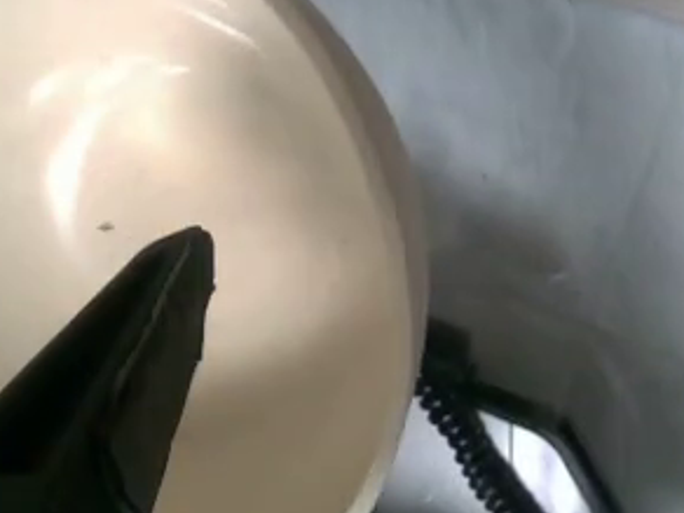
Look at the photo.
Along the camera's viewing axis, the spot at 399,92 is 68.0 cm out.
